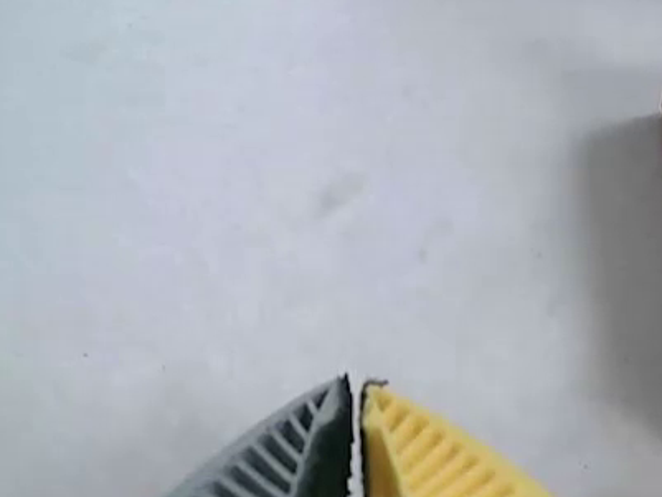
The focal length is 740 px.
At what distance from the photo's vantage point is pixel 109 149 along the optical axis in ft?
1.224

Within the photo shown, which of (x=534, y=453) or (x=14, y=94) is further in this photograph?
(x=14, y=94)

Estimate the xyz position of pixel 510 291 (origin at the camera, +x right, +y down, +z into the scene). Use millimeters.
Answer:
(73, 17, 295)

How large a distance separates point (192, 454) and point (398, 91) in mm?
208

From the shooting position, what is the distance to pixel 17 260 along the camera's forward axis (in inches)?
13.03

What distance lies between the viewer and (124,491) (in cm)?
25.9

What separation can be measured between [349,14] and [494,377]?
9.67 inches

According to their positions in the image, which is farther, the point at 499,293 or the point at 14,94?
the point at 14,94

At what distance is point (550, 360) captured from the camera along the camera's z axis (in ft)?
0.901

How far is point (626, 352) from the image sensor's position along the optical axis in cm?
27.3

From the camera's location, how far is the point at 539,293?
0.294m

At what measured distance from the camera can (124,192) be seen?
1.157 ft

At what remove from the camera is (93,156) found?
0.371 m

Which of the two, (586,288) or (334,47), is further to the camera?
(334,47)

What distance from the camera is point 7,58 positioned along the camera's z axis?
431mm

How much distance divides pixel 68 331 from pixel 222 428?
0.078m

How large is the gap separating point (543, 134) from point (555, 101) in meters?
0.026

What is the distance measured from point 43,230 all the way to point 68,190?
0.081 ft

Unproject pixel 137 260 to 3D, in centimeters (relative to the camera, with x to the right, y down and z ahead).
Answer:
(-8.1, 0.5, 32.5)

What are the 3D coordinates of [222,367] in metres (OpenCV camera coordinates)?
(-0.041, 0.045, 0.286)

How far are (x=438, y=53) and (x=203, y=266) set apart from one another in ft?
0.581
